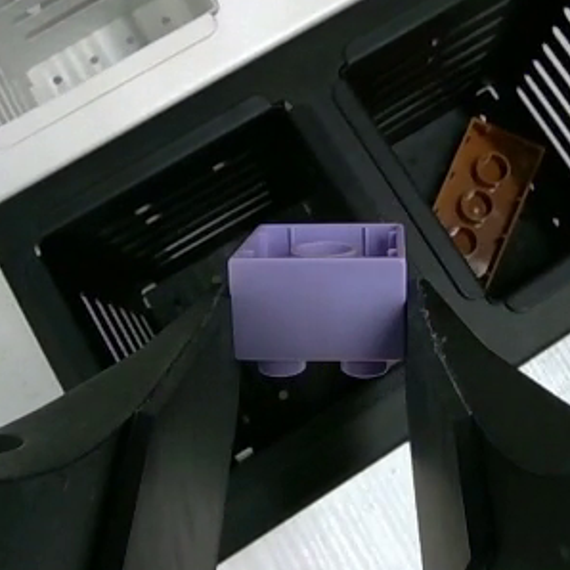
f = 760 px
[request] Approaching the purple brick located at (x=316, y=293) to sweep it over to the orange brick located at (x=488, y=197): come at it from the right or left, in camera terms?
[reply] left
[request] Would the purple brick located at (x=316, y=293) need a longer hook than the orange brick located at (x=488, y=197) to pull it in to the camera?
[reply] no
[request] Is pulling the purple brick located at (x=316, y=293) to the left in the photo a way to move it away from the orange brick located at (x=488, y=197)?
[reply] yes
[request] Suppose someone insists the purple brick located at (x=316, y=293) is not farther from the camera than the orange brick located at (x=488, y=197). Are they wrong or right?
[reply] right
